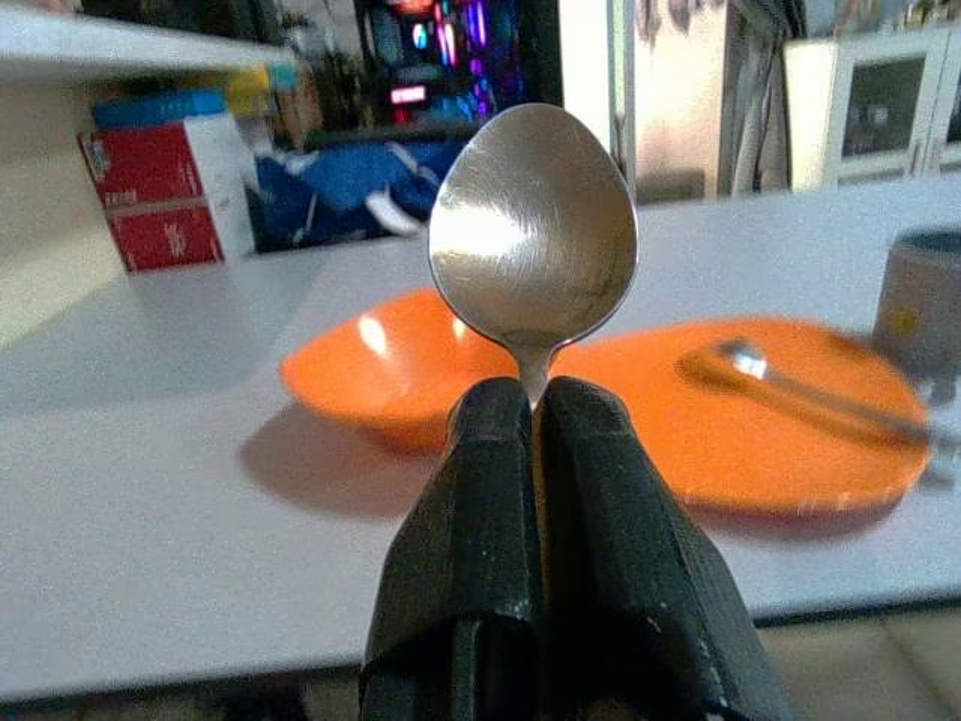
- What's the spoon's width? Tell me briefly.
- Best guess: 47 millimeters.
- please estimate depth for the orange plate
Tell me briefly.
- 385 millimeters from the camera.
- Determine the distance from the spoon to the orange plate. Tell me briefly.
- approx 314 millimeters
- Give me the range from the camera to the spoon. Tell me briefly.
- About 131 millimeters from the camera.
